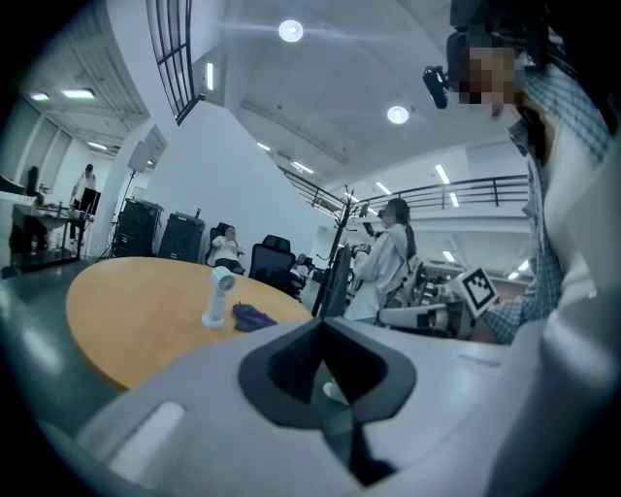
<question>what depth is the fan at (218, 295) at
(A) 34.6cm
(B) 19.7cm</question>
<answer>(A) 34.6cm</answer>
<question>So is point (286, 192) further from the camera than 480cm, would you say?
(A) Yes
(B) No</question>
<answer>(B) No</answer>
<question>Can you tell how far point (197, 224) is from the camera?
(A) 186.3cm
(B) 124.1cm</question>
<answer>(A) 186.3cm</answer>
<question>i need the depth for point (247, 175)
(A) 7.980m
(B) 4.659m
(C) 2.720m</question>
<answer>(C) 2.720m</answer>
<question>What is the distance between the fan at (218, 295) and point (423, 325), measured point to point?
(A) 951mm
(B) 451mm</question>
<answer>(B) 451mm</answer>
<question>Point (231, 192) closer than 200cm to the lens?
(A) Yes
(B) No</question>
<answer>(B) No</answer>
